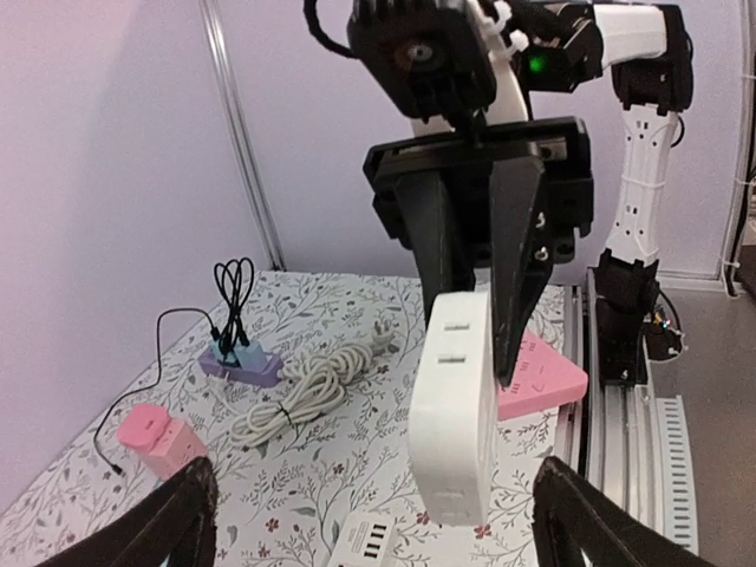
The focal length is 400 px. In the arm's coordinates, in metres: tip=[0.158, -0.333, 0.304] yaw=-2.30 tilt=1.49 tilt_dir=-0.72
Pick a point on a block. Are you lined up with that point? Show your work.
Block: at (455, 408)
Where the gripper would land if lowered straight down: below the image
Error right in the image: about 0.021 m
Error up in the image: about 0.007 m
Image right, in the arm's axes = (cos(yaw), sin(yaw)) = (cos(-2.30), sin(-2.30)) = (-0.666, -0.746)
Image up, in the arm's axes = (-sin(yaw), cos(yaw)) = (0.746, -0.666)
Move = error right * image right + error up * image up = 0.021 * (-0.666, -0.746) + 0.007 * (0.746, -0.666) = (-0.009, -0.020) m
Target = tip + move = (0.158, -0.333) + (-0.009, -0.020) = (0.149, -0.353) m
Distance to move = sqrt((-0.009)^2 + (-0.020)^2) = 0.022 m
Lined up (within 0.02 m)? 0.022 >= 0.02, so no
